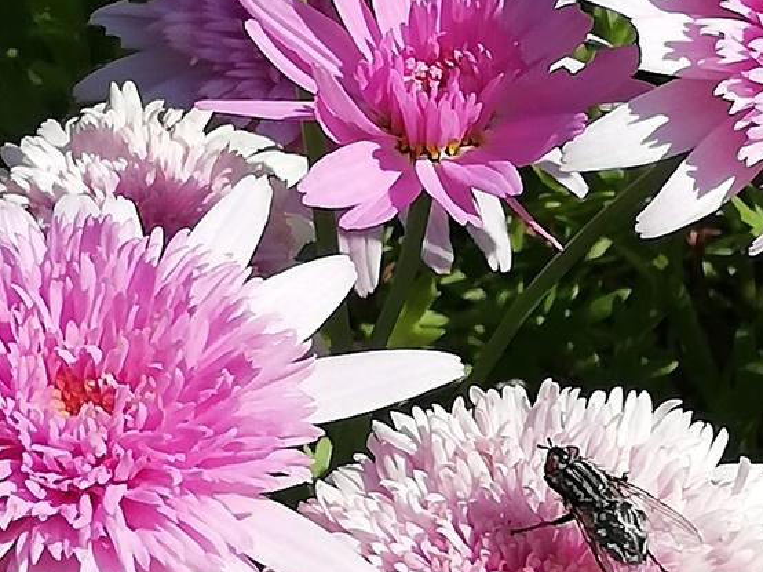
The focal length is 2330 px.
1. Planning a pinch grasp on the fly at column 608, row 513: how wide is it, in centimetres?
0.5 cm
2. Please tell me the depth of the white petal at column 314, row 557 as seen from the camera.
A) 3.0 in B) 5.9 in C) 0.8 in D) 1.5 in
B)
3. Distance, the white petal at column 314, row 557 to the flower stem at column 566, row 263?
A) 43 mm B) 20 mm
A)
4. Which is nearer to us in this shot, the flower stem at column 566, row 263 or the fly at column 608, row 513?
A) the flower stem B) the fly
B)
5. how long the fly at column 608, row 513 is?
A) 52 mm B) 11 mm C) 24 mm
B)
